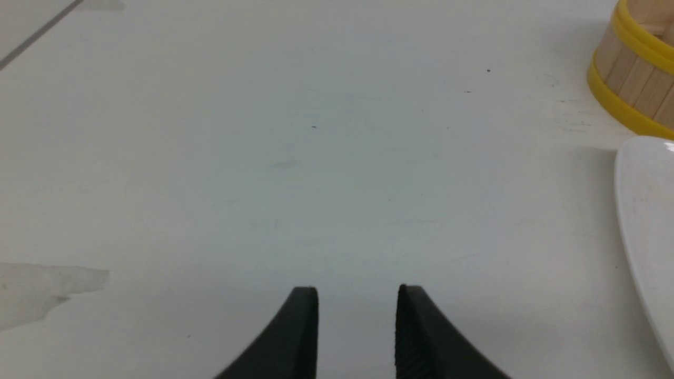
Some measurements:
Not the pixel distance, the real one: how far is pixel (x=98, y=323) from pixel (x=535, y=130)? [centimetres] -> about 32.8cm
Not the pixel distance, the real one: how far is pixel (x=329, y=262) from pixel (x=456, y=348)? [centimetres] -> about 18.6cm
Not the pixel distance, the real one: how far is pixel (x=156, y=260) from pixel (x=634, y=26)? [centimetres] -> about 38.4cm
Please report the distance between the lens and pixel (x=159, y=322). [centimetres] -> about 23.7cm
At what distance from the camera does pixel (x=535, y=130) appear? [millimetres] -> about 377mm
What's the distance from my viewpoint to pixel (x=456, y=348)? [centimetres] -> about 8.6cm
